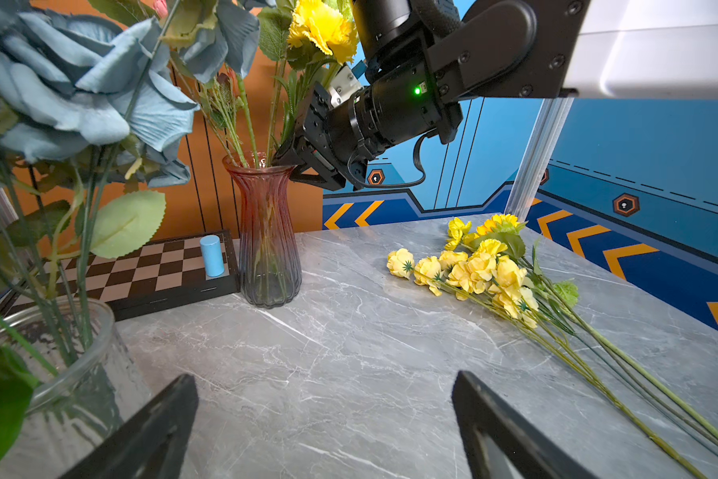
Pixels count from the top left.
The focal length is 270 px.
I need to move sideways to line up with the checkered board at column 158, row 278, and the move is two hundred seventy-one millimetres left.
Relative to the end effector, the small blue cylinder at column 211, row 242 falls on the left.
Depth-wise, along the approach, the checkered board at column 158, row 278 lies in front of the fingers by two hundred ninety-three millimetres.
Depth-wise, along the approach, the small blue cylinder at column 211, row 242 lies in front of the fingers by three hundred seven millimetres.
